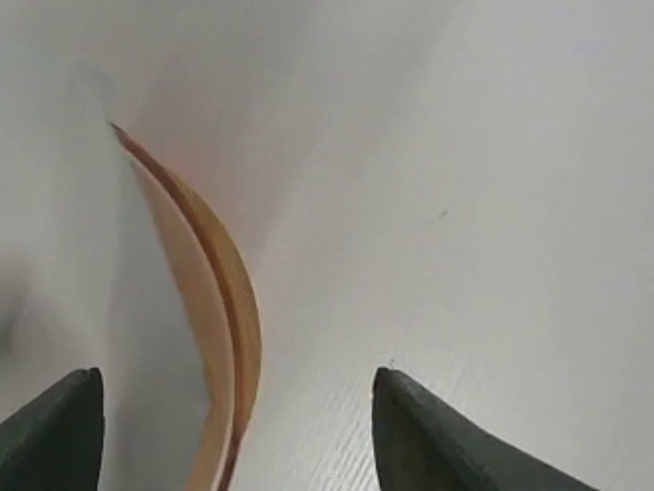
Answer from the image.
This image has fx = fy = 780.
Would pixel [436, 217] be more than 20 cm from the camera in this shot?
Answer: Yep.
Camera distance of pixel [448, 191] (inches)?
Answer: That's 14.0 in.
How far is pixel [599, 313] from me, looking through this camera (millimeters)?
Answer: Somewhere near 359 mm.
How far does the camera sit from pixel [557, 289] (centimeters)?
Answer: I'd estimate 35.8 cm.
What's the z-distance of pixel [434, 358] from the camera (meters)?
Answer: I'd say 0.352 m.
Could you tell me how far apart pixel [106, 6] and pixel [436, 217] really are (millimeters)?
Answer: The distance is about 175 mm.
